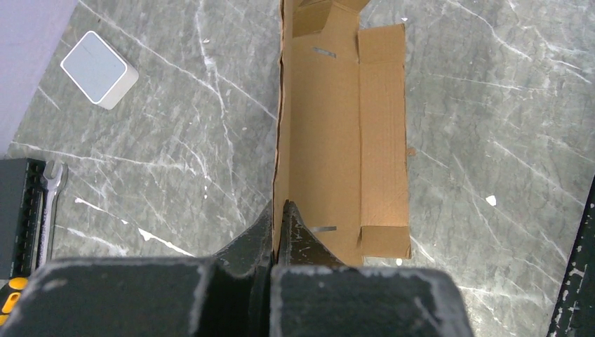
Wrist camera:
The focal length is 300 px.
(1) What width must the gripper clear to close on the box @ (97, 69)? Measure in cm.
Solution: 7.1cm
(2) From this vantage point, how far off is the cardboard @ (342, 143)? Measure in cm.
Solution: 29.5cm
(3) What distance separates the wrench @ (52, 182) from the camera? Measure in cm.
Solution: 41.2cm
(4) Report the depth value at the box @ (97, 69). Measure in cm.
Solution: 41.0cm
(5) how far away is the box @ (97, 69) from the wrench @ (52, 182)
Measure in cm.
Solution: 16.6cm
